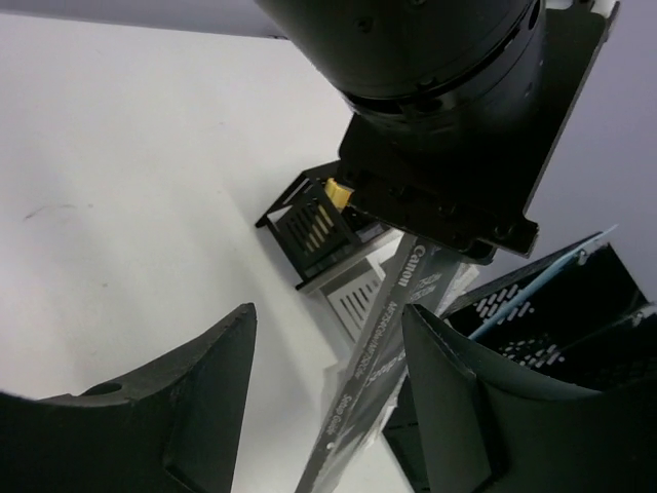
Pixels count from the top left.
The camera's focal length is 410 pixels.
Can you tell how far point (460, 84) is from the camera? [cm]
8.4 cm
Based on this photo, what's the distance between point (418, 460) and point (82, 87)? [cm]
60.7 cm
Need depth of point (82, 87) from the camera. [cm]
48.3 cm
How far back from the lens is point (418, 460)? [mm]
485 mm
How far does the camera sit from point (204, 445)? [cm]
8.8 cm
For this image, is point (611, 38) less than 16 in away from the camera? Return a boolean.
false
